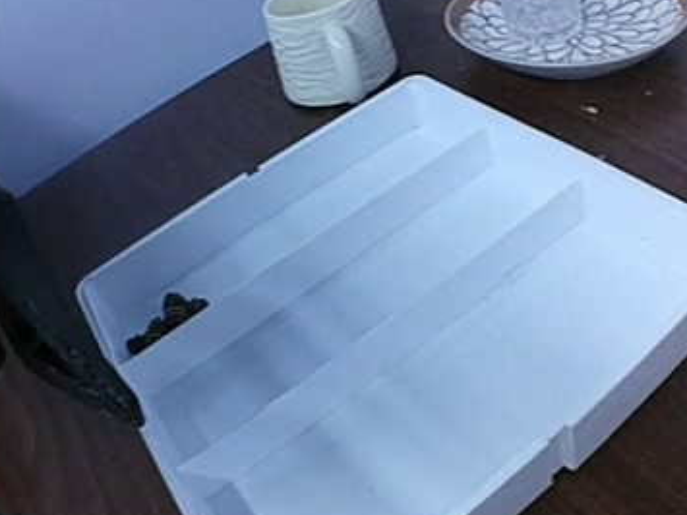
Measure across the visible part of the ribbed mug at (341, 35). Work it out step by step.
Physical size ≈ 9.4 cm
Endpoints: (274, 58), (384, 22)
Size in pixels = √((384 − 274)² + (58 − 22)²) = 116 px
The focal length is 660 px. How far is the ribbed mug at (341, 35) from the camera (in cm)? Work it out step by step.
Distance from the camera = focal length × physical size ÷ size in pixels = 660 × 9.4 ÷ 116 = 53.5 cm
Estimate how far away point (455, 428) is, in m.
0.296
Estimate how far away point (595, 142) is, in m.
0.432
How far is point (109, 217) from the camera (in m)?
0.491
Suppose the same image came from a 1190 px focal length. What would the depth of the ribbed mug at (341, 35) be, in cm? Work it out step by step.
Distance from the camera = focal length × physical size ÷ size in pixels = 1190 × 9.4 ÷ 116 = 96.4 cm
